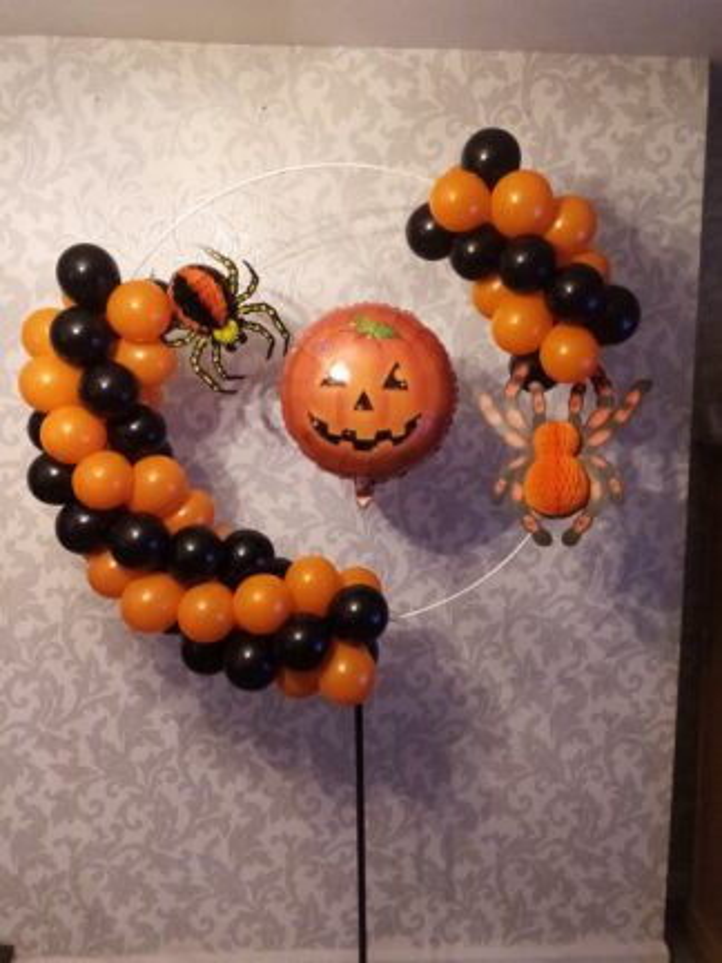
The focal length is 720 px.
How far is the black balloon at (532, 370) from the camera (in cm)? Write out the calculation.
Endpoints: (508, 381), (554, 381)
Actual span ≈ 9.7 cm
Span in pixels = 554 − 508 = 46 px
Depth = focal length × actual span ÷ span in pixels = 720 × 9.7 ÷ 46 = 151.8 cm
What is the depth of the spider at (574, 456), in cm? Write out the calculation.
Endpoints: (527, 364), (527, 532)
Actual span ≈ 33.4 cm
Span in pixels = 532 − 364 = 168 px
Depth = focal length × actual span ÷ span in pixels = 720 × 33.4 ÷ 168 = 143.1 cm
